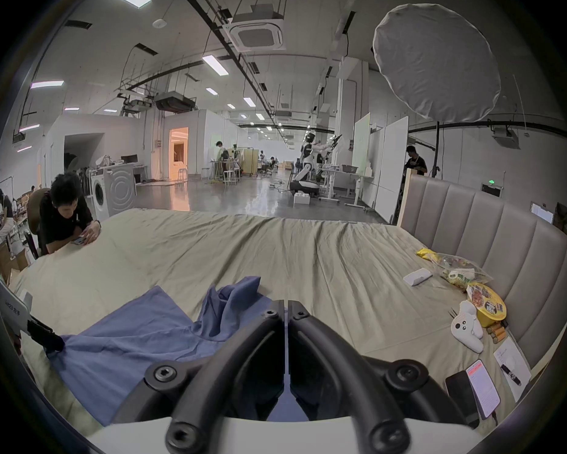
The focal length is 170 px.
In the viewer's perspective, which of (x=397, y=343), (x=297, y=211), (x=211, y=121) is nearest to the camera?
(x=397, y=343)

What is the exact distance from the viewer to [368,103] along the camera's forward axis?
4528mm

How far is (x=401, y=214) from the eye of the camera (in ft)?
3.062

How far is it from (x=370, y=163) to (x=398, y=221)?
121.62 inches

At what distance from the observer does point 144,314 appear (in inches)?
10.53

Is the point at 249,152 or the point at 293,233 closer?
the point at 293,233

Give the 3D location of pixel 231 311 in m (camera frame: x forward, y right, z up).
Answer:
(0.334, -0.112, -0.181)

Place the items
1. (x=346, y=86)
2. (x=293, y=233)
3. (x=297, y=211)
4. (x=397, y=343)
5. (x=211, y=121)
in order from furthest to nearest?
(x=211, y=121)
(x=346, y=86)
(x=297, y=211)
(x=293, y=233)
(x=397, y=343)

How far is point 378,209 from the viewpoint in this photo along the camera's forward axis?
116.54 inches

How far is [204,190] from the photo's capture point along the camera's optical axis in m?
4.493

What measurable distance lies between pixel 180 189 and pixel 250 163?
117.43 inches

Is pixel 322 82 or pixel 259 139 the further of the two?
pixel 259 139

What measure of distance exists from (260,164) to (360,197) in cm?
421.7

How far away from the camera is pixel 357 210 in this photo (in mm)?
3374

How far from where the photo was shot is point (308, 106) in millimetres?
6127

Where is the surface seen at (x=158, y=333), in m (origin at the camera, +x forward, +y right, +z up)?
(0.237, -0.246, -0.206)

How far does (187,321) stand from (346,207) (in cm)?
371.5

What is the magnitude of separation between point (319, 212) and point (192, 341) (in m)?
2.920

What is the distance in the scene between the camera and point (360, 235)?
31.52 inches

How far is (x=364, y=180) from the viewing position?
3.871 m

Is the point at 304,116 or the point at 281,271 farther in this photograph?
the point at 304,116

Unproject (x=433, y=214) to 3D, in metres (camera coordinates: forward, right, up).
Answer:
(0.640, 0.740, 0.065)
